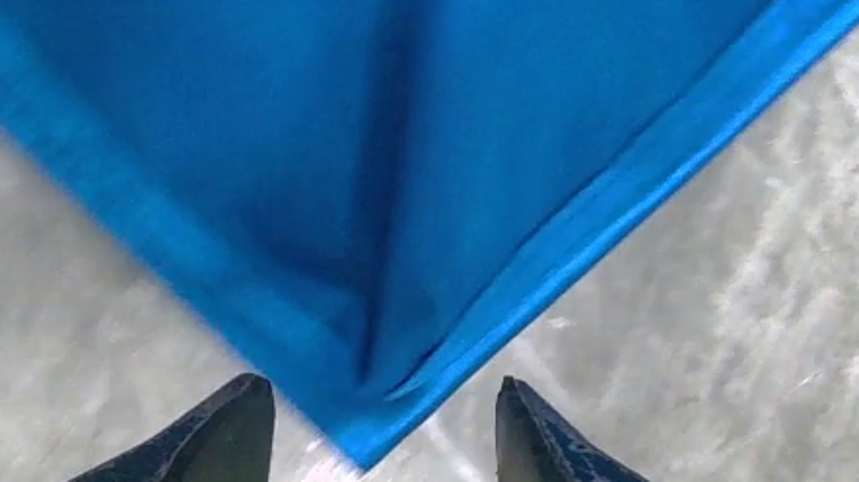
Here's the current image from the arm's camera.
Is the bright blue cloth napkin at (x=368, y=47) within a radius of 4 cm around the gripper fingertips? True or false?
false

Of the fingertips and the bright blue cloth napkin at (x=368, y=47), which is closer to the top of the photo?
the bright blue cloth napkin at (x=368, y=47)

